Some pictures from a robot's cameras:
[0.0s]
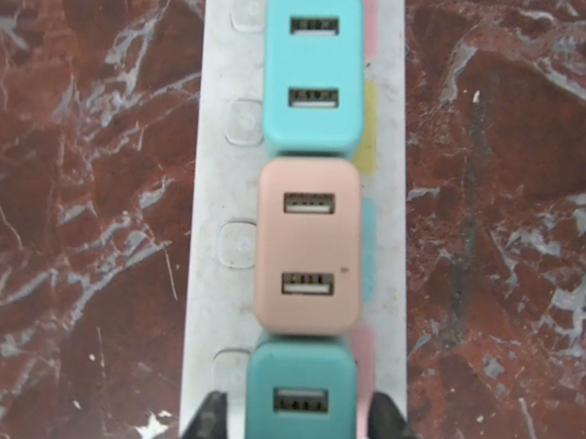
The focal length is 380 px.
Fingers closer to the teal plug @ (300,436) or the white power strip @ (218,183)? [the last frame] The teal plug.
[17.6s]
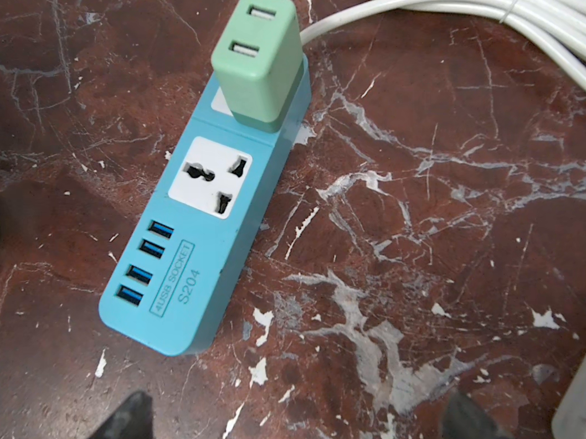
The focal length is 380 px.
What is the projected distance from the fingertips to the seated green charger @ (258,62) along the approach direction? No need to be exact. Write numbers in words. Four inches.
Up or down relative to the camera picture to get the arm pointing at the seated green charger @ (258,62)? Up.
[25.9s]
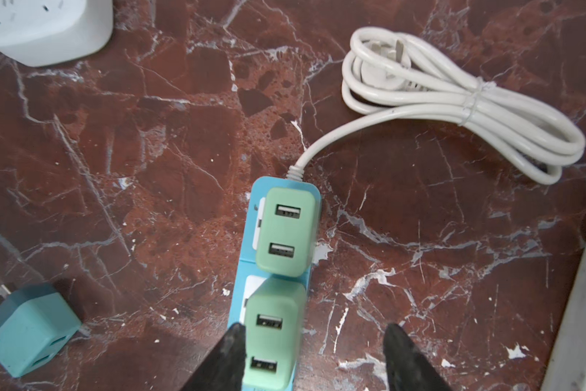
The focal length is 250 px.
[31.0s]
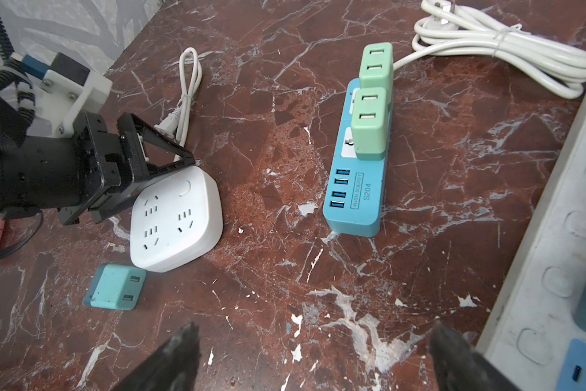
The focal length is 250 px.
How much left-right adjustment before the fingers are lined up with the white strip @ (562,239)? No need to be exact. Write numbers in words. Right: seven inches.
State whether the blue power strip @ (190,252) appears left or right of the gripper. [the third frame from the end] Left.
